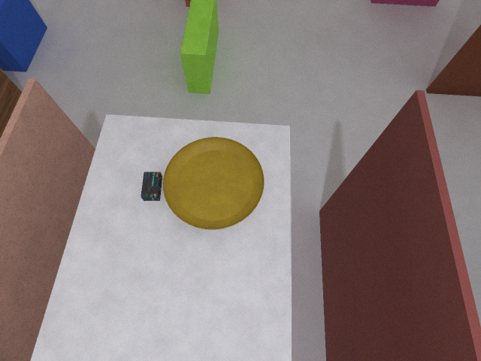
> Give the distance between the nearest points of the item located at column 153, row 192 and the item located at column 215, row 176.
Approximately 1.0cm
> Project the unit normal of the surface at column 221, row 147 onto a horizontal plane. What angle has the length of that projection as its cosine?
Approximately 64 degrees
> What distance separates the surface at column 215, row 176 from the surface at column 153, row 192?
Approximately 17.3cm
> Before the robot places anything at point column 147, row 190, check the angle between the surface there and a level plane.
Approximately 0 degrees
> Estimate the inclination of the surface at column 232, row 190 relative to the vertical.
Approximately 90 degrees
